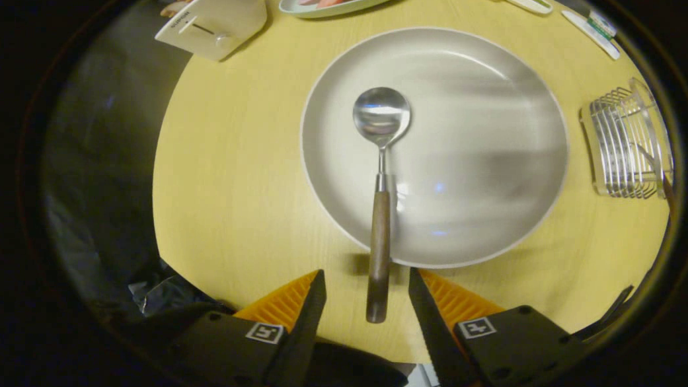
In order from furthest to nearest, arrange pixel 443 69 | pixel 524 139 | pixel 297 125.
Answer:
1. pixel 297 125
2. pixel 443 69
3. pixel 524 139

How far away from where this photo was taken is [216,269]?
0.25 m

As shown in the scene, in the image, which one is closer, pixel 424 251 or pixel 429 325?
pixel 429 325

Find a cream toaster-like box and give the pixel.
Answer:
(213, 22)

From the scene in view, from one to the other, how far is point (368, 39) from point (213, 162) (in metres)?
0.24

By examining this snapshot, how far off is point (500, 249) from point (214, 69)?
18.61 inches

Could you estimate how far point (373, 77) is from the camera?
0.533 ft

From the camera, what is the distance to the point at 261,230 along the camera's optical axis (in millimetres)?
212

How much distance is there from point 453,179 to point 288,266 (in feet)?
0.58

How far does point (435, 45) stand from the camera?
134 mm

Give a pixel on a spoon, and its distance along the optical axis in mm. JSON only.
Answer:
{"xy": [379, 207], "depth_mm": 136}

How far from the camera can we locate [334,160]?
173 mm

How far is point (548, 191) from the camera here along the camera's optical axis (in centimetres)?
10.2

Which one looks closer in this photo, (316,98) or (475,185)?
(475,185)

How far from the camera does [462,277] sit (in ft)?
0.47

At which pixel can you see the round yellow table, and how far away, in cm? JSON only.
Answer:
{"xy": [231, 193], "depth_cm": 22.8}

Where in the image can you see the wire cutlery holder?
[628,144]

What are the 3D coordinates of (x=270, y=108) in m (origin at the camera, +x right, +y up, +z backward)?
(-0.082, 0.104, -0.210)

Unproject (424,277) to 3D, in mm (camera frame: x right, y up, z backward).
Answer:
(50, -63, -123)

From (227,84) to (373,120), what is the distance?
244mm

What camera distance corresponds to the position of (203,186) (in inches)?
9.84

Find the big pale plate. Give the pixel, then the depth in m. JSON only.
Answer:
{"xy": [509, 140], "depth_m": 0.126}
